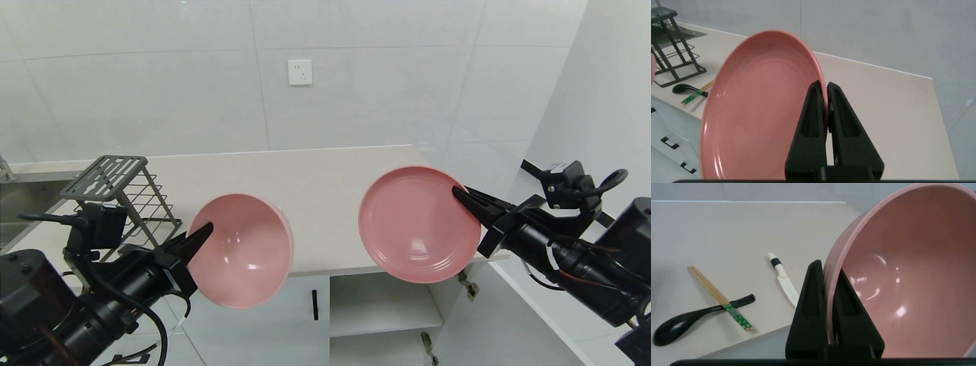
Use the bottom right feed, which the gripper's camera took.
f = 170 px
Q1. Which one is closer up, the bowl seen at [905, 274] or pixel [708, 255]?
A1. bowl seen at [905, 274]

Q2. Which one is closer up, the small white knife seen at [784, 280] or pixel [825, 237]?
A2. small white knife seen at [784, 280]

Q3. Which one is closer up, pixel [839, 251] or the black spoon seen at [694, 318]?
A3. pixel [839, 251]

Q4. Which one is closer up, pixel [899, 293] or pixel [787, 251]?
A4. pixel [899, 293]

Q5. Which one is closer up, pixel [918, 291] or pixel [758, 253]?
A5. pixel [918, 291]

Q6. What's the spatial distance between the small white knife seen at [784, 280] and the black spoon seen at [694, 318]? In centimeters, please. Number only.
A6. 19.1

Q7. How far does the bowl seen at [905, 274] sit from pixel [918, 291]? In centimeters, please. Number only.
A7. 2.2

